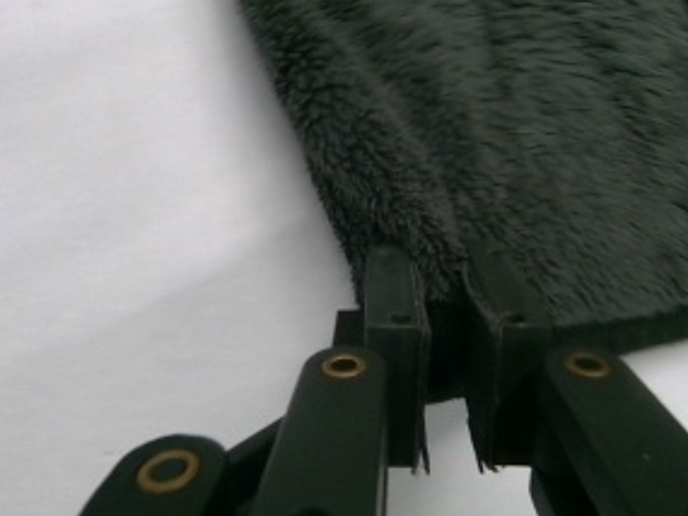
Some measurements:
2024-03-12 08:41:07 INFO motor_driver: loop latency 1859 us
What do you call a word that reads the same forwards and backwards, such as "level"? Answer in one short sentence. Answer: It is called a palindrome.
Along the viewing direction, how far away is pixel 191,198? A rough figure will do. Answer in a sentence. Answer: Looking through the camera, pixel 191,198 is about 5 inches away.
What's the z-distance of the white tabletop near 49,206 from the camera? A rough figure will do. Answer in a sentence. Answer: The camera depth at the white tabletop near 49,206 is 5 inches.
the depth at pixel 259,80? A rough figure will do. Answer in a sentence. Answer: The estimated depth of pixel 259,80 from the camera is 5 inches.
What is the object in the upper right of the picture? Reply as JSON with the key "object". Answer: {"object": "dark fleecy cloth"}
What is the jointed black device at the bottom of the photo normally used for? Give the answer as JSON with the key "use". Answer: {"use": "gripping and picking up things"}
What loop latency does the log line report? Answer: The log line reports a loop latency of 1859 us.
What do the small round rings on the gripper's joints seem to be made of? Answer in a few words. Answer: Brass or a similar metal
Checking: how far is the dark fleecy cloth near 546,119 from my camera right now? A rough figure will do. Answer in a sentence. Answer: Relative to the camera, the dark fleecy cloth near 546,119 sits at a depth of 6 inches.
